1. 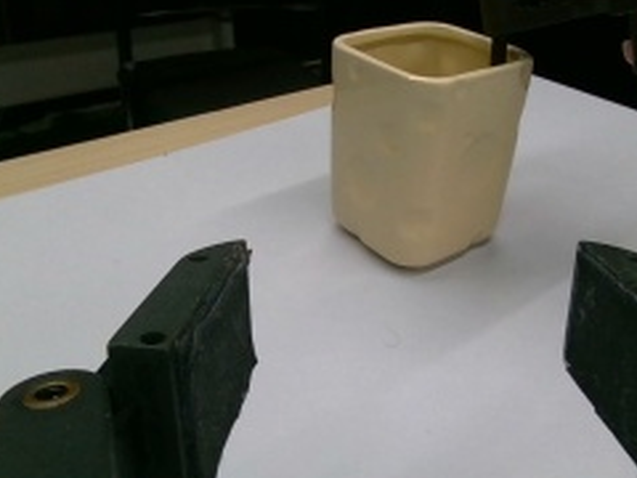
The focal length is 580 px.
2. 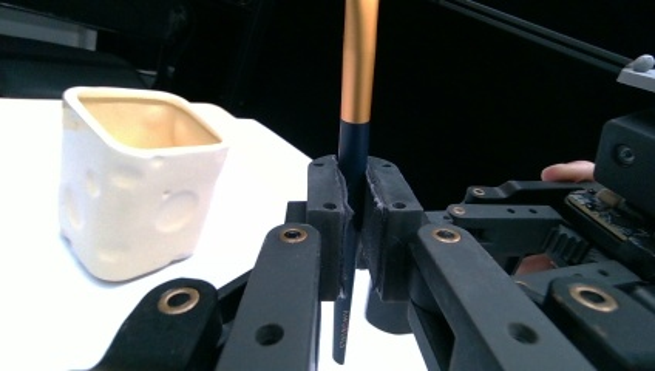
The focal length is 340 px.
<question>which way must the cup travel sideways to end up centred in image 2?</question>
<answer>Right.</answer>
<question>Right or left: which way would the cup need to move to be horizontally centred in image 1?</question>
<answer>Left.</answer>
